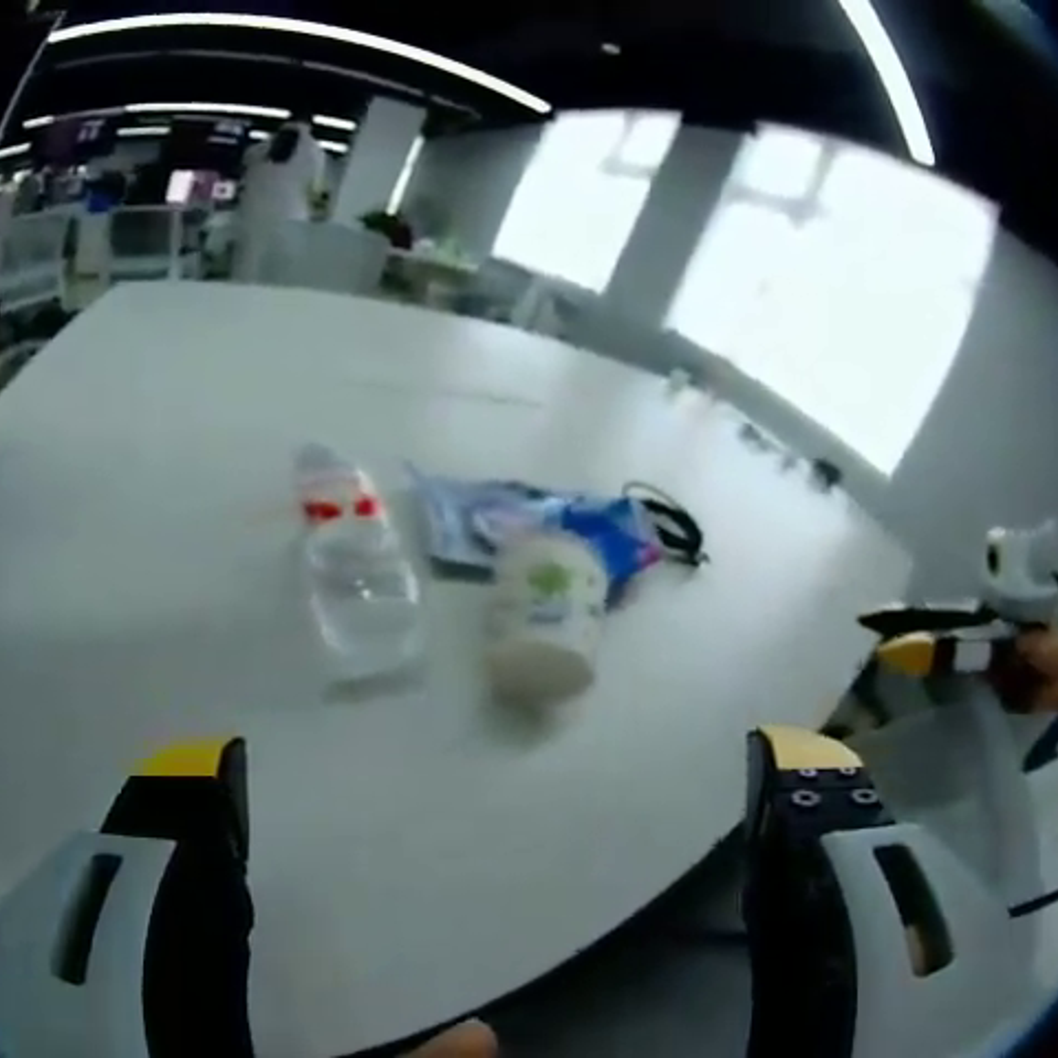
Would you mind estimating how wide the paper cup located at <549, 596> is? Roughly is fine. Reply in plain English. About 0.06m across.
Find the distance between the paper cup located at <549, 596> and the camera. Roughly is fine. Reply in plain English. Roughly 0.25m.
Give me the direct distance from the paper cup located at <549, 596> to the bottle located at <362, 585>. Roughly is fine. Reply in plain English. Around 0.10m, point to point.
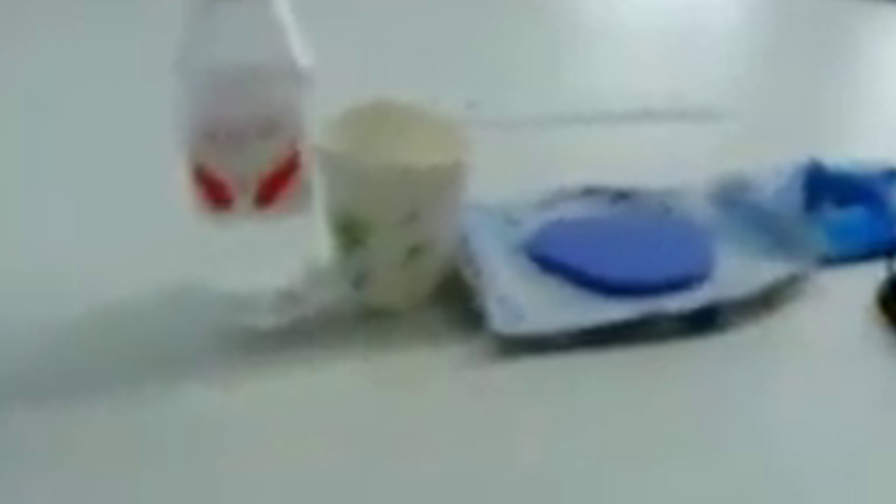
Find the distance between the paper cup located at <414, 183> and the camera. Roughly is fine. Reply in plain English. Roughly 0.31m.
